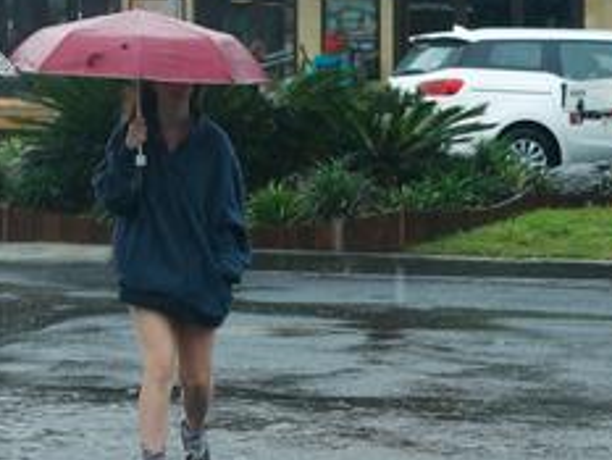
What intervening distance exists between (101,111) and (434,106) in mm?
2968

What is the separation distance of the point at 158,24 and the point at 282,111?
1206 cm

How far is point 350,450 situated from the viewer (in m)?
9.79

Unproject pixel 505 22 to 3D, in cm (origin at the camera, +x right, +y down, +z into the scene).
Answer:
(281, -292, 3357)

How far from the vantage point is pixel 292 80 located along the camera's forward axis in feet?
68.8

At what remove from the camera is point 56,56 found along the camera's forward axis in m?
8.57

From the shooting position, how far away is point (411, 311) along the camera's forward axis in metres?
15.1

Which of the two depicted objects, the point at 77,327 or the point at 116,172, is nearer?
the point at 116,172

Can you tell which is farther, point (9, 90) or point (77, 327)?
point (9, 90)

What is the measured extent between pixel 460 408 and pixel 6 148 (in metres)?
11.8

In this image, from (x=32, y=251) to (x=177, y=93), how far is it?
1106 centimetres

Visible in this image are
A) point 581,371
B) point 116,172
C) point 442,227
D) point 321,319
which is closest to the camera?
point 116,172

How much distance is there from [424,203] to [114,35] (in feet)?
37.3

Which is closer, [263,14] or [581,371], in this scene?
[581,371]

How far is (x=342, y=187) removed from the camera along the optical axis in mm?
19341

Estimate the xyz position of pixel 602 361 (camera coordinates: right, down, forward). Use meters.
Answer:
(1.56, 0.69, 12.62)

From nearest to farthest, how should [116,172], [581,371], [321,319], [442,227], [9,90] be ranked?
[116,172] < [581,371] < [321,319] < [442,227] < [9,90]

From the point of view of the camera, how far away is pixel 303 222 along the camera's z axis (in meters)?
19.1

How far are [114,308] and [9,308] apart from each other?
66 cm

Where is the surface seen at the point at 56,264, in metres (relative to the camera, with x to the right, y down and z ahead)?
(-1.93, 0.26, 18.46)

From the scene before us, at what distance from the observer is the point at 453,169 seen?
20.8 m

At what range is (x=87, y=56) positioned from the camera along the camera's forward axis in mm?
8498

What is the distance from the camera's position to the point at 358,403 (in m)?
11.1
